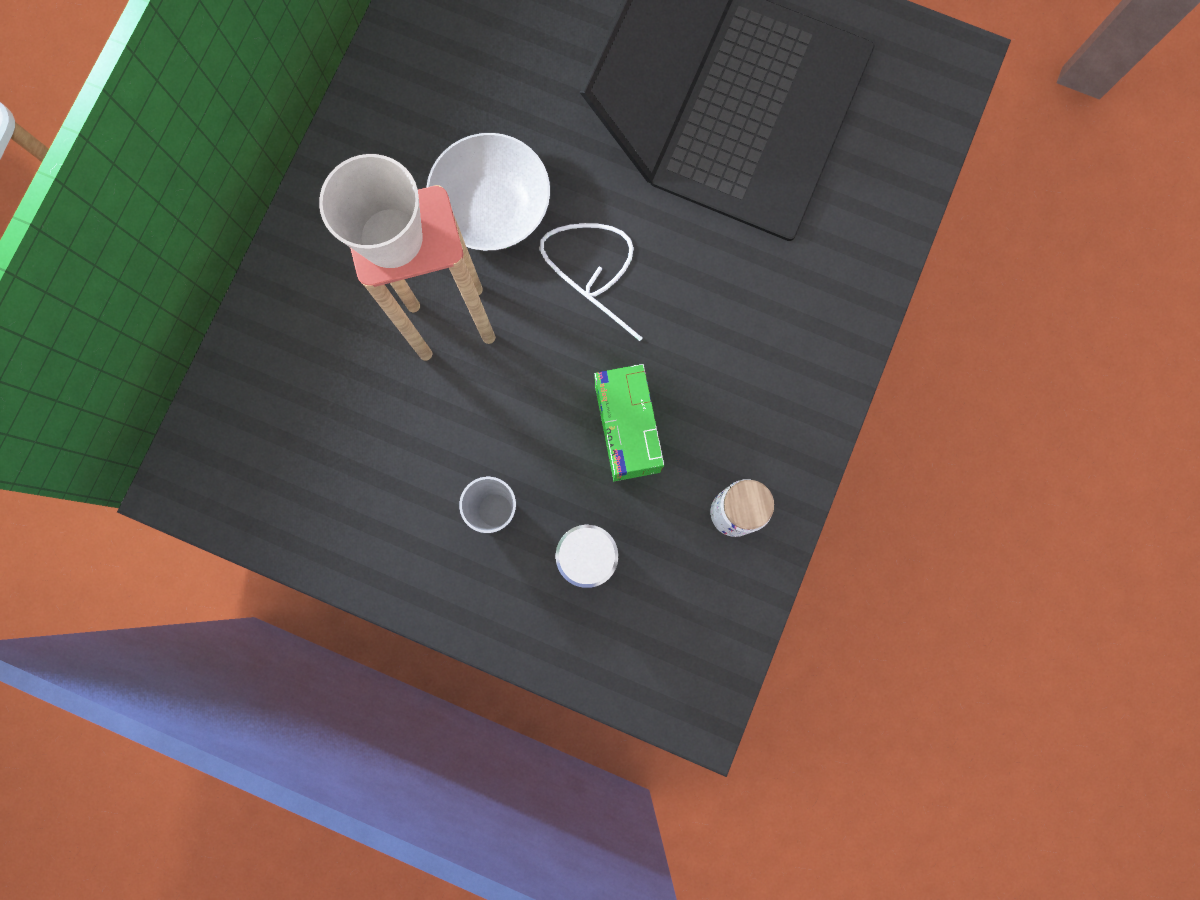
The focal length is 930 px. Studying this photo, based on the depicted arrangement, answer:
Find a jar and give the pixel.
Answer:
(742, 508)

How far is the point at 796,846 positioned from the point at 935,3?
72.90 inches

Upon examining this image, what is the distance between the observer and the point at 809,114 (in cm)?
128.0

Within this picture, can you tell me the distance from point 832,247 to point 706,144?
8.75 inches

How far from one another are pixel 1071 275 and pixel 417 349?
1524 millimetres

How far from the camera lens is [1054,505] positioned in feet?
6.38

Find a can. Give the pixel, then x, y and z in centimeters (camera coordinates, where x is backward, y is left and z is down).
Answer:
(586, 556), at (-109.5, 1.6, 12.5)

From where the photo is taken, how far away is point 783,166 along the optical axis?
1.27 metres

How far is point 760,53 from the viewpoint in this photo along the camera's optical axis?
129.3cm

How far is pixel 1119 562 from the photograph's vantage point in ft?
6.32

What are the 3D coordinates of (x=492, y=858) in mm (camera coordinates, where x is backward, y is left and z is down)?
(-1067, 123, 468)

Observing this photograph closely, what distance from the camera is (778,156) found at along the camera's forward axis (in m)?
1.27

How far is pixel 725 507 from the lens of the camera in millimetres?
1089

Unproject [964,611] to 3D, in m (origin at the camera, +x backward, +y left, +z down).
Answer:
(-1.912, -0.748, 0.331)

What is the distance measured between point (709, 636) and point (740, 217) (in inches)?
22.00

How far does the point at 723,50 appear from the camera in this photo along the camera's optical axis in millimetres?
1293

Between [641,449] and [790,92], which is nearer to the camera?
[641,449]

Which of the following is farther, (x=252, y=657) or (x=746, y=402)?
(x=252, y=657)

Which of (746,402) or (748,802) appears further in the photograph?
(748,802)
